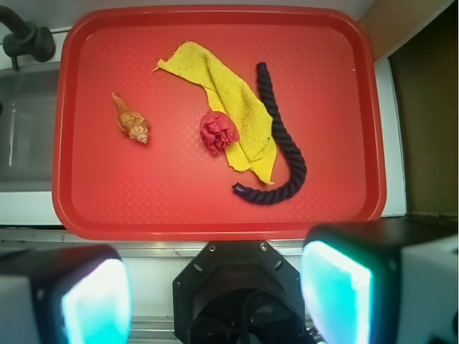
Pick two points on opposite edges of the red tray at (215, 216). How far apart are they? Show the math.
Physical span ≈ 42.6 cm
Edges: (56, 123), (379, 123)
Apparent span = 379 - 56 = 323 px
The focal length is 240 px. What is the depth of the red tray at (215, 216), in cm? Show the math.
Distance = focal length * physical span / apparent span = 240 * 42.6 / 323 = 31.7 cm
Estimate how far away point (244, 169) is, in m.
0.304
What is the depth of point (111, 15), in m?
0.315
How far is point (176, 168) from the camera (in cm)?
31.0
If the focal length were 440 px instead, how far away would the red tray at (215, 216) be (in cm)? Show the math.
Distance = focal length * physical span / apparent span = 440 * 42.6 / 323 = 58.0 cm
